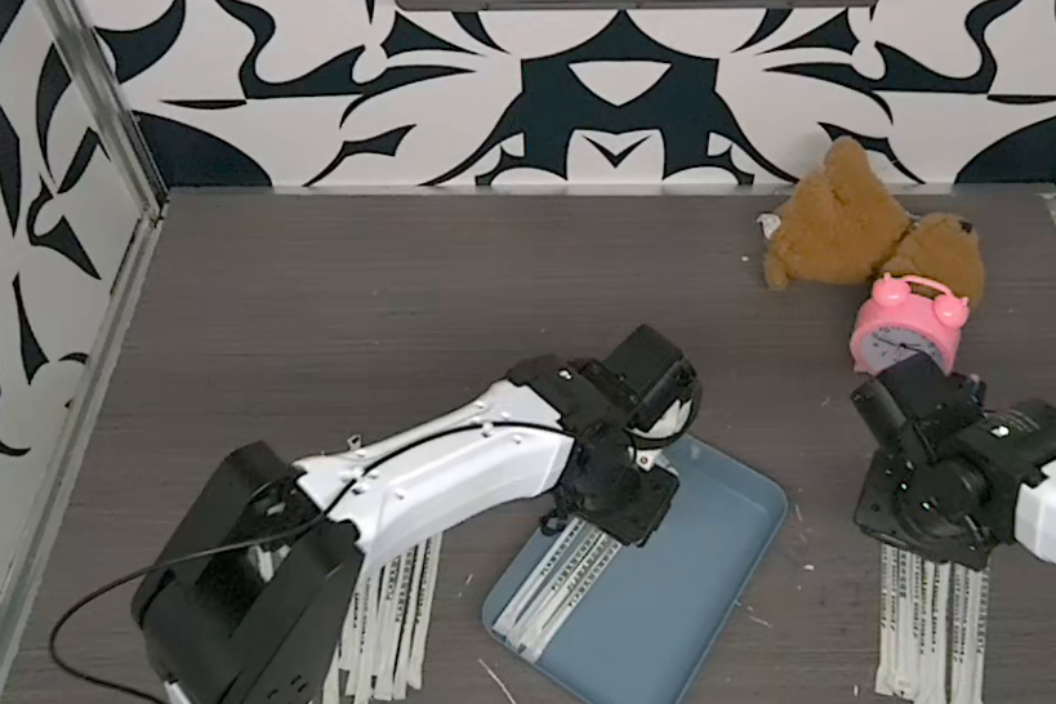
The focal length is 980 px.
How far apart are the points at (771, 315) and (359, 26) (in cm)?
56.5
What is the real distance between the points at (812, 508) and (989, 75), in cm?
56.4
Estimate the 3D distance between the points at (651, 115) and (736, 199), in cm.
17.1
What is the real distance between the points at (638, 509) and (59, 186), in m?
0.742
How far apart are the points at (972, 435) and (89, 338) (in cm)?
98.6
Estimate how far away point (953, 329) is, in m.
0.983
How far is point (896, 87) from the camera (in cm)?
116.2
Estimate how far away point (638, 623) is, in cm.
88.2
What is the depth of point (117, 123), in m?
1.153
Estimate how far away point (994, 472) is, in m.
0.580
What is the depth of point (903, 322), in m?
0.993
